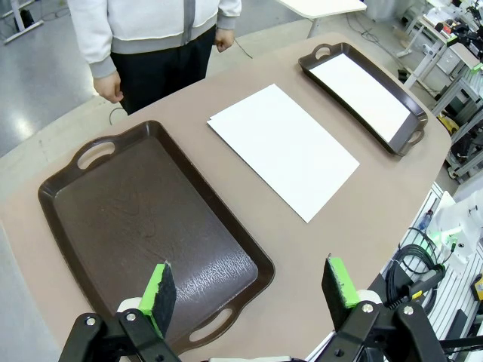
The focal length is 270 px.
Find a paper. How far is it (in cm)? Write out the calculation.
Location: (267, 128)
Edges: (241, 101), (334, 194)
Size in pixels = √((334 − 241)² + (194 − 101)²) = 132 px
True size ≈ 29.9 cm
Depth = focal length × true size ÷ size in pixels = 270 × 29.9 ÷ 132 = 61.2 cm
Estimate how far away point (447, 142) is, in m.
0.735
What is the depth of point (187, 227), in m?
0.467
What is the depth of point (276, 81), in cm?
67.9
